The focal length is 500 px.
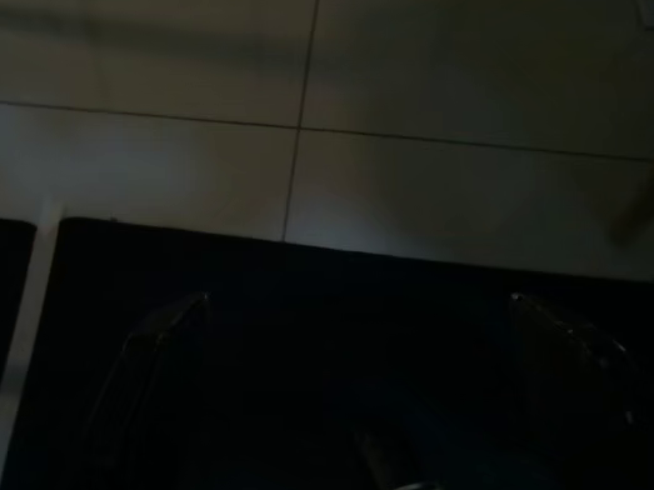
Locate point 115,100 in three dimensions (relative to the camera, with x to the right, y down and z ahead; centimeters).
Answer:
(-30.6, -20.9, 72.3)

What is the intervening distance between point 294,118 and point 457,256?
0.294 metres

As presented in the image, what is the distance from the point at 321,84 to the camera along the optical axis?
0.719 metres

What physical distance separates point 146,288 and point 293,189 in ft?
0.760

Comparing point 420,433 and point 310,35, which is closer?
point 420,433

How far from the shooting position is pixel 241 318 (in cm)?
63.8

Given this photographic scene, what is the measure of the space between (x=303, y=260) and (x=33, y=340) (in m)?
0.363

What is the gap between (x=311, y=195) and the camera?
680mm

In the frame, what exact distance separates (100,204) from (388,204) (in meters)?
0.389

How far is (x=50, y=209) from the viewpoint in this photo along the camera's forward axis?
677mm

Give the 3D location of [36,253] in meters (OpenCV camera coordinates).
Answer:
(-0.387, 0.011, 0.662)

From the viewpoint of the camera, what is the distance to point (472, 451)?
0.589 metres

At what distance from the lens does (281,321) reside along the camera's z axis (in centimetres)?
63.5

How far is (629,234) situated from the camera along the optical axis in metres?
0.644

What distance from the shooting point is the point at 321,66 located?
72.5cm

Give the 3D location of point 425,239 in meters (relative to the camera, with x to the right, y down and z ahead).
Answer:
(0.129, -0.007, 0.658)

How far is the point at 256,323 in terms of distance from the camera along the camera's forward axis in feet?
2.085

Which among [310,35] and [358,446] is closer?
[358,446]

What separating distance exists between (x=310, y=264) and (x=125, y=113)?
348mm

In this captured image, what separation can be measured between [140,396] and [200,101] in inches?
27.48
